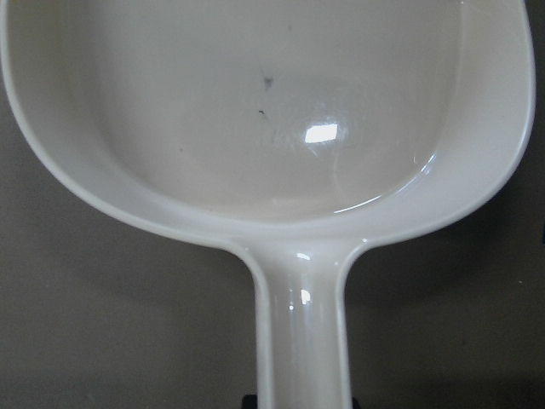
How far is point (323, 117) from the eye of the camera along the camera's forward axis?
0.212 meters

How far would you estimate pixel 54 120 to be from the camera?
0.177 meters

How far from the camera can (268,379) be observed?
0.129 meters

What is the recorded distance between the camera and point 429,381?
228 mm

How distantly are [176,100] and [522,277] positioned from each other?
220mm

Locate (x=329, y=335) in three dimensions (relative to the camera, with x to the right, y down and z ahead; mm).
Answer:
(19, 43, 134)

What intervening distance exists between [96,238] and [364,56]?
173mm

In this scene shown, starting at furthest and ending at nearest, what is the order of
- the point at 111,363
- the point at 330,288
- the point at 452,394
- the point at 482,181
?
the point at 452,394 > the point at 111,363 > the point at 482,181 > the point at 330,288

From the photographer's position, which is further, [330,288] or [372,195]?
[372,195]

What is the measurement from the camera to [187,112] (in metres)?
0.205

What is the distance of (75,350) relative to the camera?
0.206m

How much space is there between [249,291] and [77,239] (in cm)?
9.4

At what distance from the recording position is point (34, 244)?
0.202 metres

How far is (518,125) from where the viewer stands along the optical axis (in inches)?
7.55

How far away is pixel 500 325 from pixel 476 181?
0.099m

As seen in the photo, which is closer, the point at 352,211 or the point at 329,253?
the point at 329,253

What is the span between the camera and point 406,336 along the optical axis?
226mm

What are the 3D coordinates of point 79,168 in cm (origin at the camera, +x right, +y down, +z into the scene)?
(-8.5, -1.7, 17.3)

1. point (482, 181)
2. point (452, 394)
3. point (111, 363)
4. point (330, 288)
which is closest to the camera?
point (330, 288)

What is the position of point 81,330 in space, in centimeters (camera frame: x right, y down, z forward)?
(-10.0, 6.4, 20.6)

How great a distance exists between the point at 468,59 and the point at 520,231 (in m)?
0.104

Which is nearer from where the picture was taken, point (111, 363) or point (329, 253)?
point (329, 253)

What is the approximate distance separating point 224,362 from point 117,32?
0.181m
